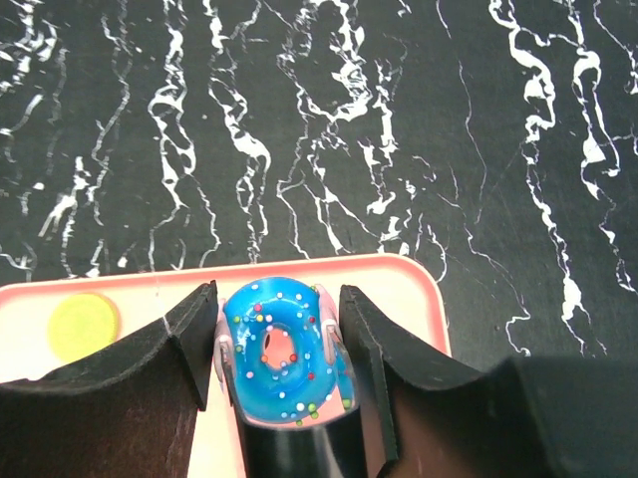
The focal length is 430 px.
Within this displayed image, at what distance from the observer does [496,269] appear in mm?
290

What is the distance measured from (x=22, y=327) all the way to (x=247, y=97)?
0.224 m

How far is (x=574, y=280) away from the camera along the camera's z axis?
0.288 m

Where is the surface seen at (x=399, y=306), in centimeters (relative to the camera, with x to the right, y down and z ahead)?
(5.1, 4.3, 27.9)

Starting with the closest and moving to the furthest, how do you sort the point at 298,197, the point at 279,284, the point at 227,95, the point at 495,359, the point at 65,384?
the point at 65,384 < the point at 279,284 < the point at 495,359 < the point at 298,197 < the point at 227,95

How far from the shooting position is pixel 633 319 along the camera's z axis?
28.1 cm

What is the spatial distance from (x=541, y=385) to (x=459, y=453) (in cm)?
2.1

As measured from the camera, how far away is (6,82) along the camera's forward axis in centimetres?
33.2

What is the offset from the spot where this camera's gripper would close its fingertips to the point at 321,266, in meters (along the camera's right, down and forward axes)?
(0.016, -0.001, 0.134)

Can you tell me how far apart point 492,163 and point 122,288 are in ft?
0.887

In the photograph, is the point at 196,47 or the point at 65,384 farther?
the point at 196,47

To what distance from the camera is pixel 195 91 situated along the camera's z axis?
33.0 cm

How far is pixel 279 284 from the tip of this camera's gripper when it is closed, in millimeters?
57

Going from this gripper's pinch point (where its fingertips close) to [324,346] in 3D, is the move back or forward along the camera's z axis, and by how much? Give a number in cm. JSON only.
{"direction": "forward", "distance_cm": 4.8}

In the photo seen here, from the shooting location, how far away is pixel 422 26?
0.347 m

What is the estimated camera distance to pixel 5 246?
0.293m

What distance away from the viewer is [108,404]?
59 mm

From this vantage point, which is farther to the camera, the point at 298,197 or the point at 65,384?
the point at 298,197

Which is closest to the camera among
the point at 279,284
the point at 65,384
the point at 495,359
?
the point at 65,384

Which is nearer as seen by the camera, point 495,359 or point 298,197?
point 495,359

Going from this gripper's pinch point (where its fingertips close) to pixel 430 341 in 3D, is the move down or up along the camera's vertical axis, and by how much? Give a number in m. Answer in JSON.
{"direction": "down", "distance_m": 0.045}

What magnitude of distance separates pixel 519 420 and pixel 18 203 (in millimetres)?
357

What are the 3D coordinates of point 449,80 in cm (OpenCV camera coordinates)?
(9.8, -12.1, 33.2)

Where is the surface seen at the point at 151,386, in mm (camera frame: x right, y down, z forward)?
(-31, 27, 77)

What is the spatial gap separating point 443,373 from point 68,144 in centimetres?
33.5

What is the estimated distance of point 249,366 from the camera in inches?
7.55

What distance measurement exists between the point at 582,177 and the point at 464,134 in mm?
87
